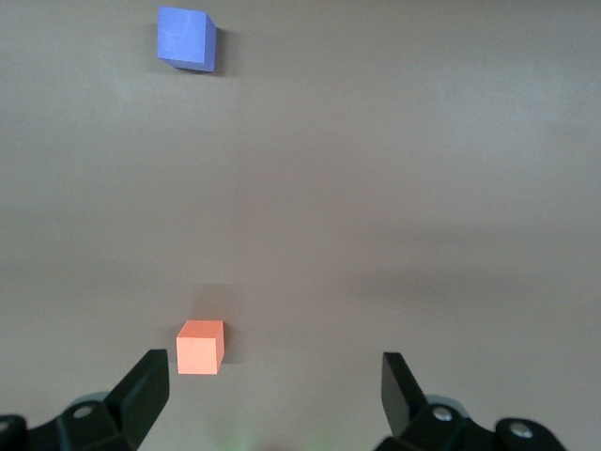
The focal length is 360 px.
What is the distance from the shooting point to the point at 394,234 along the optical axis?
1.901ft

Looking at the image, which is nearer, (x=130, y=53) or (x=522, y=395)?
(x=130, y=53)

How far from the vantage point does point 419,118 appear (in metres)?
0.542

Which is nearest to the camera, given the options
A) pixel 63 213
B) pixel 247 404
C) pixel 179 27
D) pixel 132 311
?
pixel 179 27

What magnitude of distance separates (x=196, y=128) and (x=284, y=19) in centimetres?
19.8

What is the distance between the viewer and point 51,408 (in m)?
0.629

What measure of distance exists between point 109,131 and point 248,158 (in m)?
0.208

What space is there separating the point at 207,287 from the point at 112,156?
248 mm

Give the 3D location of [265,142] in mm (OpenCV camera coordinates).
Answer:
(-56, -126, 543)

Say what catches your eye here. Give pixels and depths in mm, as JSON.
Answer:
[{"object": "purple block", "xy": [187, 38], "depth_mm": 456}, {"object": "orange block", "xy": [200, 346], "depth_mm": 552}]

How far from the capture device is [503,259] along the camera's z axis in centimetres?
59.4

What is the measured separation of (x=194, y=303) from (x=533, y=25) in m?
0.662

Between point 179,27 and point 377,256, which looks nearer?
point 179,27

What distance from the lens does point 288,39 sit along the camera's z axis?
0.513 meters

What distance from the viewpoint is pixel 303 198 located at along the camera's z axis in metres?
0.563

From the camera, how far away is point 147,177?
21.63 inches

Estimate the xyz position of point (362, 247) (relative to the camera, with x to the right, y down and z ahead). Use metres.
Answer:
(0.094, 0.033, 0.583)

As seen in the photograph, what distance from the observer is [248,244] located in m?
0.577
